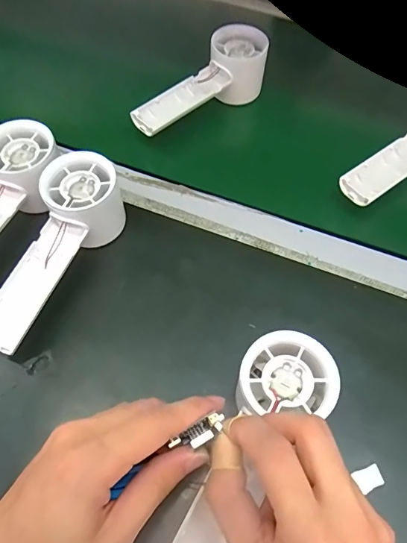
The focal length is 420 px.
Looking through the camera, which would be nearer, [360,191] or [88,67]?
[360,191]

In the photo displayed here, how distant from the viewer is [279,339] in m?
0.259

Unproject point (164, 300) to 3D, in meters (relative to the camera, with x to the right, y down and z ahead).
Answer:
(-0.030, 0.023, 0.321)

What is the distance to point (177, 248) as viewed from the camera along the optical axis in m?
0.346

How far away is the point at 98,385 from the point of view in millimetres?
294

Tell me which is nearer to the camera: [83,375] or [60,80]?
[83,375]

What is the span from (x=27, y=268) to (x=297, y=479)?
23.5cm

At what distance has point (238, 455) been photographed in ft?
0.691

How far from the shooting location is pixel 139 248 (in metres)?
0.347

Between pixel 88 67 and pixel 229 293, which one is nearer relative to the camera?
pixel 229 293

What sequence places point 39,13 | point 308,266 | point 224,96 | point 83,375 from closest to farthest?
point 83,375 < point 308,266 < point 224,96 < point 39,13

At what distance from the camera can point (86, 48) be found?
577 mm

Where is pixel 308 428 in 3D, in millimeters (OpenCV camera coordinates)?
(50, 75, 198)

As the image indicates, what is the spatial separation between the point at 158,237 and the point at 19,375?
15.0 centimetres

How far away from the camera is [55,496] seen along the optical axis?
0.184 meters

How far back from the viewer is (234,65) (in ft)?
1.376

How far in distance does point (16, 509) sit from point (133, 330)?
0.139m

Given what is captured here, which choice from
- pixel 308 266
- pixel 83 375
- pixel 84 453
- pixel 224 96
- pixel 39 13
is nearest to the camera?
pixel 84 453

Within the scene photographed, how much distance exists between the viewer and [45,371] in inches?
11.82

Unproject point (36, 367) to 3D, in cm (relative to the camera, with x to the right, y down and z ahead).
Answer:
(-12.1, 6.9, 30.1)

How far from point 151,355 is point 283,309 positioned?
10.7 centimetres

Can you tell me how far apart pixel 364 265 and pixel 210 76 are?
0.246m

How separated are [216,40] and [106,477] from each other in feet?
1.336
